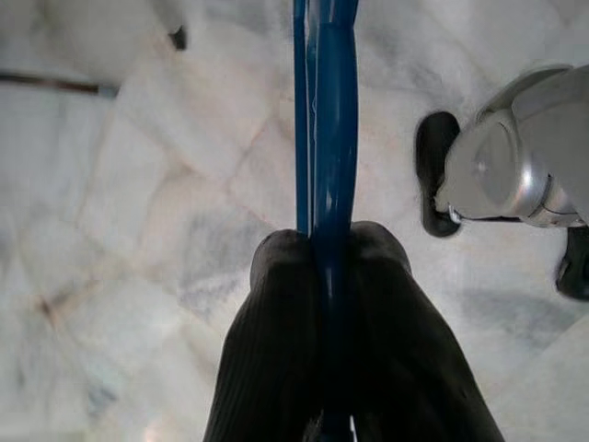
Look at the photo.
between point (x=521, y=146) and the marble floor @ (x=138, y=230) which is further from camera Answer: That would be the marble floor @ (x=138, y=230).
